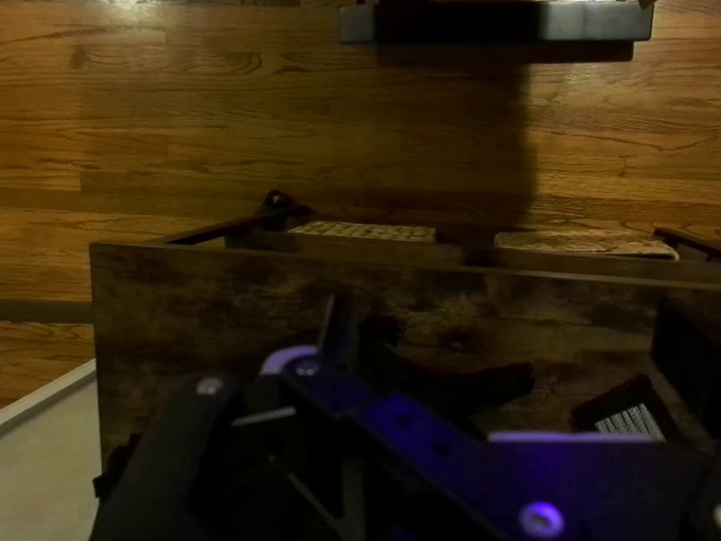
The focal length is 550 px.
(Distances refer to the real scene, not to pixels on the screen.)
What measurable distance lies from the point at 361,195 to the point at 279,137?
25.3 cm

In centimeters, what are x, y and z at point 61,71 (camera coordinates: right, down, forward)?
(-76.1, -51.0, 148.3)

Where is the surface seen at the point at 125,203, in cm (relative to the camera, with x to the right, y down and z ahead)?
(-62.3, -17.9, 152.4)

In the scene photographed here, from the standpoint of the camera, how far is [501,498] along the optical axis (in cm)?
7.1

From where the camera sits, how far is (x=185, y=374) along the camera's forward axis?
69.3 cm

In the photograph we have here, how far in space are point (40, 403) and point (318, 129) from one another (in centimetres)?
83.5

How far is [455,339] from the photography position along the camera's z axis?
61.8 centimetres

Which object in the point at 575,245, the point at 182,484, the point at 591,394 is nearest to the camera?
the point at 182,484

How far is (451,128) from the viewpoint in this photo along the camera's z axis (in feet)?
4.365

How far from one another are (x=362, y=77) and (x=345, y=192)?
28.3 cm

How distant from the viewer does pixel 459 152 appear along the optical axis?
134.0 cm

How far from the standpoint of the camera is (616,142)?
50.07 inches

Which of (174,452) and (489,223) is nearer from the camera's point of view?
(174,452)

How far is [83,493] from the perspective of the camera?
847mm

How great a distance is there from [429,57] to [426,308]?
886mm

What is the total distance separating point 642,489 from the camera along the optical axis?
8.1 centimetres

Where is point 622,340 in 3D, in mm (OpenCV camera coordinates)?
(287, 76, 581)

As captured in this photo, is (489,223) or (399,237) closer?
(399,237)

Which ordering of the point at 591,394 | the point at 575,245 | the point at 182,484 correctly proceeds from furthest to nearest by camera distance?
the point at 575,245
the point at 591,394
the point at 182,484

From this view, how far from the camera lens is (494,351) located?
24.07 inches

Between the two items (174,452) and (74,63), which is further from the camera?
(74,63)

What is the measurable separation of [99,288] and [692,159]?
49.87 inches

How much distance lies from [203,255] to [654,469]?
0.617m
